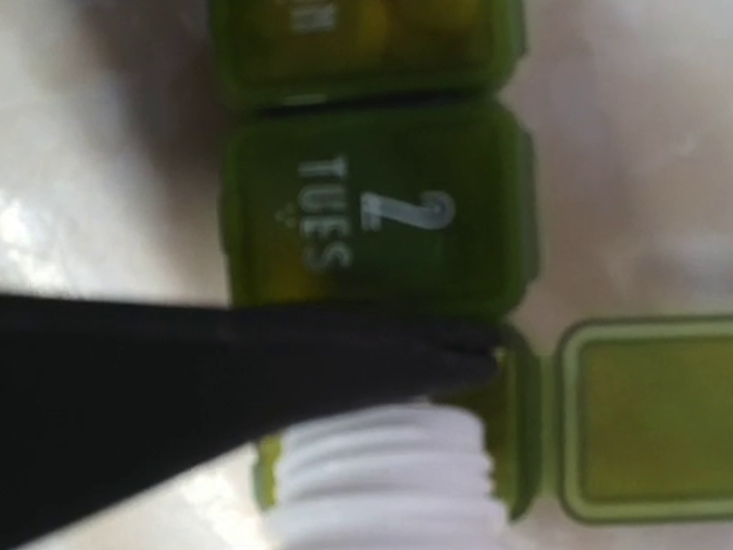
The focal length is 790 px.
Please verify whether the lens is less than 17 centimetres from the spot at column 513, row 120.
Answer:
yes
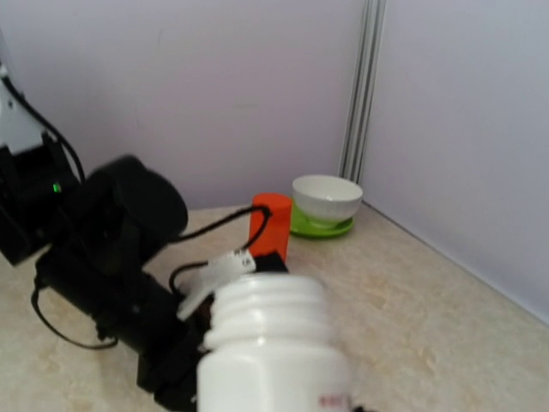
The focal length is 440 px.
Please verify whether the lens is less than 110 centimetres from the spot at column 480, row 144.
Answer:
yes
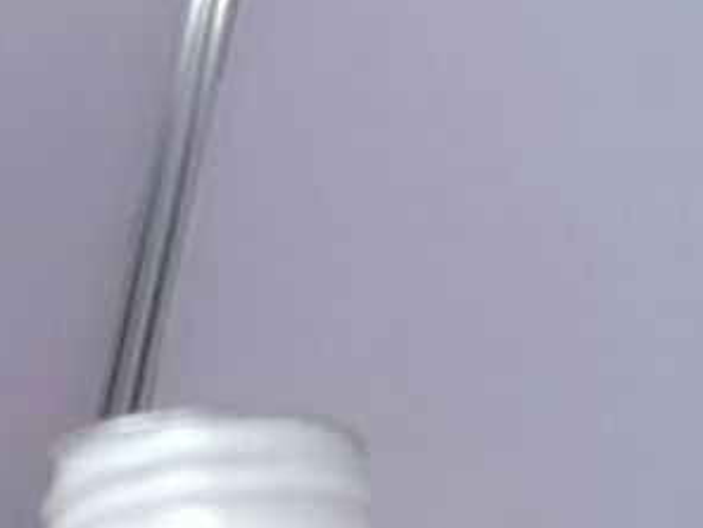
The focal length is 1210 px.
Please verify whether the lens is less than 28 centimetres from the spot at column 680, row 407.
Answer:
no
